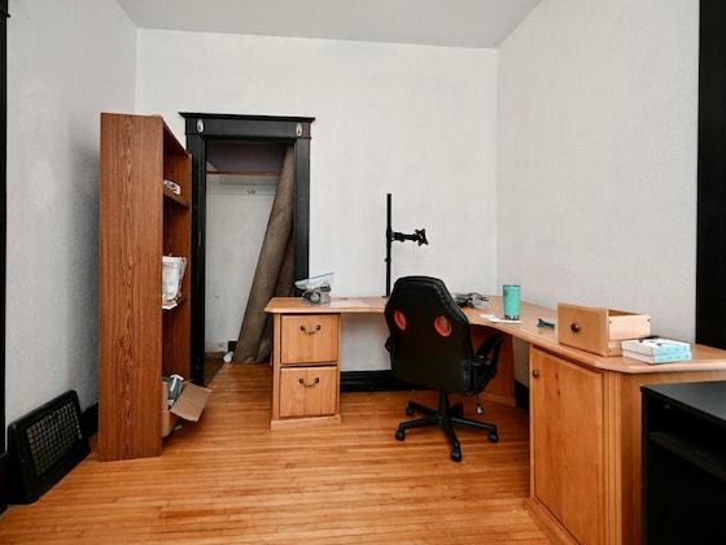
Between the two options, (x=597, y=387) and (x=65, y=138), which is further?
(x=65, y=138)

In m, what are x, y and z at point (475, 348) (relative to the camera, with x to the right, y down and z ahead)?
(0.82, 0.55, 2.69)

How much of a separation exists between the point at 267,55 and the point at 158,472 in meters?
2.81

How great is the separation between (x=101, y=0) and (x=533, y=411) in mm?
3294

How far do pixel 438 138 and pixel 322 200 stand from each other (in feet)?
3.49

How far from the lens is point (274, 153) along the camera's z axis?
406 centimetres

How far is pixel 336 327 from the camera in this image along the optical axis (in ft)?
7.54

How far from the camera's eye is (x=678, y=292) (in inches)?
57.0

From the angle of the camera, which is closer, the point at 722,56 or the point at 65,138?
the point at 722,56

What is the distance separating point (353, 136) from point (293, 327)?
5.18ft

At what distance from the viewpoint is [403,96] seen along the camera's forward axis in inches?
116

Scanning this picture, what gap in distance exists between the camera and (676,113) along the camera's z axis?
1.46 meters

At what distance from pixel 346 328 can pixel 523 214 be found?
1.58 m

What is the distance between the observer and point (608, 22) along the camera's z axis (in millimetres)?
1816

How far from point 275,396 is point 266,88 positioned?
2.23 meters

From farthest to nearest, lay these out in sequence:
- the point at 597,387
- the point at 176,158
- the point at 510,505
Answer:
the point at 176,158 → the point at 510,505 → the point at 597,387

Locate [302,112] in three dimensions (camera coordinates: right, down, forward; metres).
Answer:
(-0.46, -1.23, 2.90)

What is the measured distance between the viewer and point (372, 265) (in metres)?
2.96

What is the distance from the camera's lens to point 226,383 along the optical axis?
3121mm

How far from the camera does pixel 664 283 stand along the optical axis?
4.95ft

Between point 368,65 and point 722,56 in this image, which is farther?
point 368,65

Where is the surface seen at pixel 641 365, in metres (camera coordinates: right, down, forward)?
(0.81, 0.27, 1.05)

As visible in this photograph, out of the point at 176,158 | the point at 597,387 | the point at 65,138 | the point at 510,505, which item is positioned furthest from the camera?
the point at 176,158
